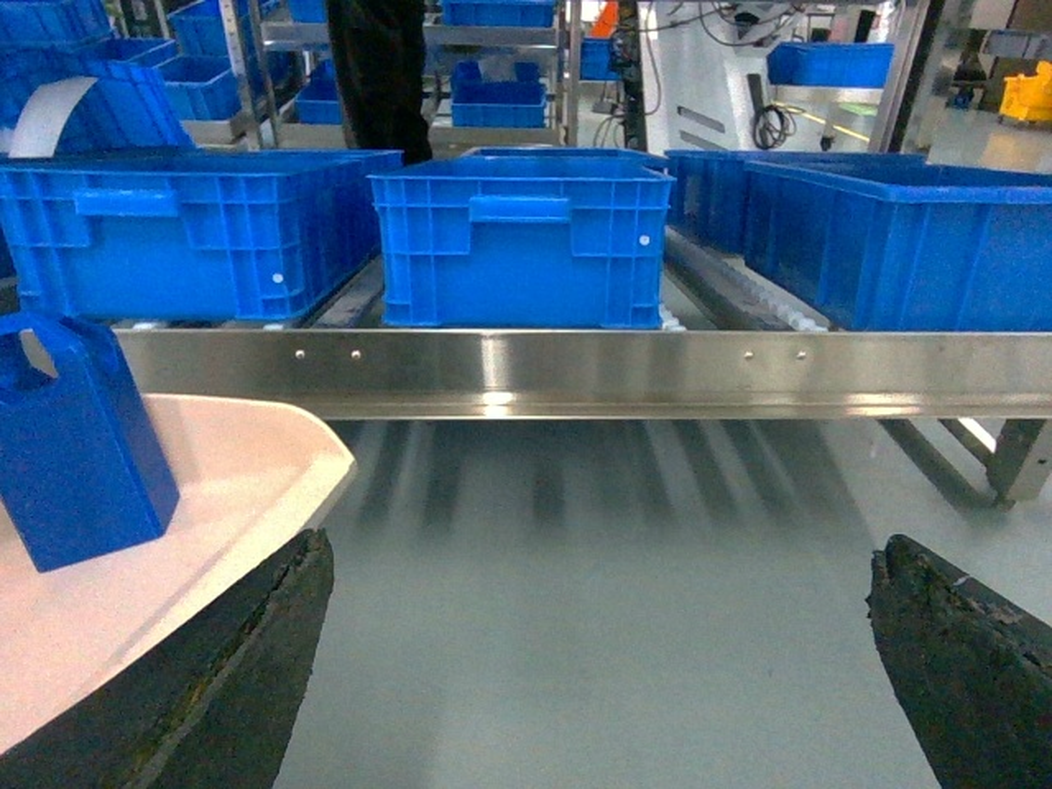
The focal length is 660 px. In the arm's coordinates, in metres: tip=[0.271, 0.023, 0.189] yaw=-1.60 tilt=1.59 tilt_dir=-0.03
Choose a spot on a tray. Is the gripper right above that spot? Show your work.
Tray: at (216, 477)
Where the gripper would land: below the image
Error right in the image ~ -0.148 m
Error up in the image ~ 0.157 m
Image right, in the arm's axes = (cos(yaw), sin(yaw)) = (cos(-1.60), sin(-1.60)) = (-0.029, -1.000)
Image up, in the arm's axes = (-sin(yaw), cos(yaw)) = (1.000, -0.029)
Move = error right * image right + error up * image up = -0.148 * (-0.029, -1.000) + 0.157 * (1.000, -0.029) = (0.161, 0.143) m
Goal = tip + move = (0.271, 0.023) + (0.161, 0.143) = (0.432, 0.166) m
Length of the move = sqrt(0.161**2 + 0.143**2) = 0.215 m
Lined up (within 0.02 m)? 0.215 >= 0.02, so no
